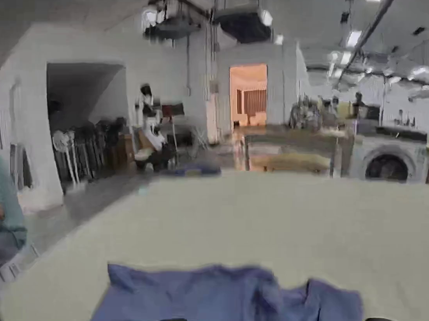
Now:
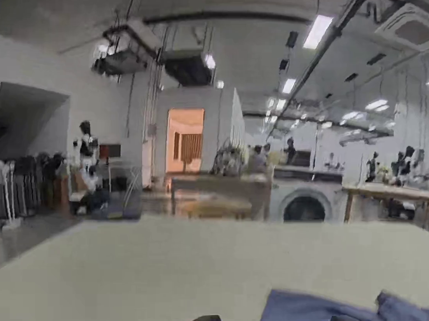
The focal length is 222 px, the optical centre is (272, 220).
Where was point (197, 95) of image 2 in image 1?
[258, 51]
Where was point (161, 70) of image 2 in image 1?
[216, 29]
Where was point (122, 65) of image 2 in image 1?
[174, 29]
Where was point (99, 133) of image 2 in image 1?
[160, 94]
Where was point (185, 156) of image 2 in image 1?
[249, 110]
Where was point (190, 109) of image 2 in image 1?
[251, 65]
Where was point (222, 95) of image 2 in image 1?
[284, 50]
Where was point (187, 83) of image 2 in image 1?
[246, 40]
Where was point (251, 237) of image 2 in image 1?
[345, 197]
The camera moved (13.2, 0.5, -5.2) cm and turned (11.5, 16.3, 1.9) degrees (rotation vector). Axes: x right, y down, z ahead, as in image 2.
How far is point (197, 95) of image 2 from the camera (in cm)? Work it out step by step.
Same point in image 1: (258, 51)
Lens distortion: too large to triangulate
Estimated depth ≈ 570.2 cm
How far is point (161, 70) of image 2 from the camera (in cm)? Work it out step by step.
Same point in image 1: (216, 29)
Lens distortion: too large to triangulate
Estimated depth ≈ 512.1 cm
